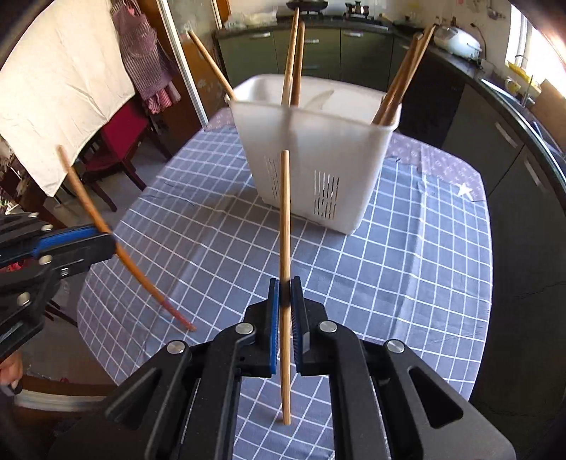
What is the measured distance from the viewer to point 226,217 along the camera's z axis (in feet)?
0.94

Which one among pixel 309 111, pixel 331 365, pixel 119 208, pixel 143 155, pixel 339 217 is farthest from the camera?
pixel 143 155

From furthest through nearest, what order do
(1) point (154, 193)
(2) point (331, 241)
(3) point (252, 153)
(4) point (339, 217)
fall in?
(1) point (154, 193) → (2) point (331, 241) → (4) point (339, 217) → (3) point (252, 153)

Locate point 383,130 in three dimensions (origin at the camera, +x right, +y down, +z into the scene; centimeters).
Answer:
(6.6, -6.6, 11.7)

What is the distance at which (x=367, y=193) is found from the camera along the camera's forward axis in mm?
178

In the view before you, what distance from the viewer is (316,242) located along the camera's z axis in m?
0.25

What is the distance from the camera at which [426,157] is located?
0.30m

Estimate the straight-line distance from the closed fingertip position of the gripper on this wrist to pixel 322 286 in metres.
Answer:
0.11

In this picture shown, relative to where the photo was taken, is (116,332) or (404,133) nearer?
(116,332)

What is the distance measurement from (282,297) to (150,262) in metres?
0.24

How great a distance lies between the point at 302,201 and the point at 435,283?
0.614 ft

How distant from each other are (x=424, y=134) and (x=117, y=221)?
7.007ft

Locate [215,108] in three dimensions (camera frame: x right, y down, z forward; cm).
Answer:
(-45.4, -86.8, 128.3)

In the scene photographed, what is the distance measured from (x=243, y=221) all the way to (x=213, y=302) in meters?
0.11

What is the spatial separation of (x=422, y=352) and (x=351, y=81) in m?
1.80

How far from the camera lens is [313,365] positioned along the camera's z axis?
0.213 feet

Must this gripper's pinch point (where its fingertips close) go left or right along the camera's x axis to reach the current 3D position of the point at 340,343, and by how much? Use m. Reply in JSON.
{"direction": "right", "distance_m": 0.019}

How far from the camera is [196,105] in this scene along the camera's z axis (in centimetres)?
102.5

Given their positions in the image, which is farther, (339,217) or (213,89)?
(213,89)

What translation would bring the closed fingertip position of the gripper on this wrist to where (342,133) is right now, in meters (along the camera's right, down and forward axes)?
(0.042, -0.106, 0.008)

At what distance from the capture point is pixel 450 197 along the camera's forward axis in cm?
25.9

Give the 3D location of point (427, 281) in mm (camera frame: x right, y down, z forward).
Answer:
(171, 56, 209)

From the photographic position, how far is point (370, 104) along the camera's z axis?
0.15m

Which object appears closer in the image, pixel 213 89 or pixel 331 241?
pixel 331 241

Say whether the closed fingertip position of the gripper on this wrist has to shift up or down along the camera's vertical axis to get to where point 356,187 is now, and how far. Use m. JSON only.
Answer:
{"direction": "up", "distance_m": 0.076}

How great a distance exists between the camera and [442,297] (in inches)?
7.72

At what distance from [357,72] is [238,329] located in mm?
1823
